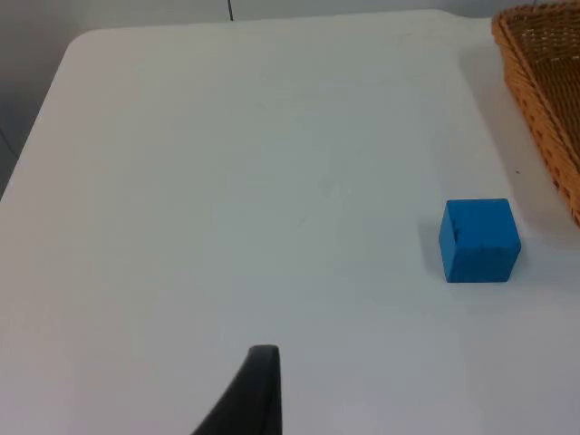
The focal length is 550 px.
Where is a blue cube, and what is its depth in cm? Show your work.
Location: (480, 244)
Edge pixels: (478, 199), (480, 282)
Apparent size = sqrt((480 - 478)^2 + (282 - 199)^2) = 83 px
Physical size: about 6.8 cm
Distance = focal length * physical size / apparent size = 550 * 6.8 / 83 = 45.1 cm
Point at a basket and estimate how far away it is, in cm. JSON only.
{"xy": [536, 36], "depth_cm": 61.2}
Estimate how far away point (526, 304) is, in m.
0.447
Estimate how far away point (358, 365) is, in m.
0.421
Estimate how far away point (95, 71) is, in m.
0.693
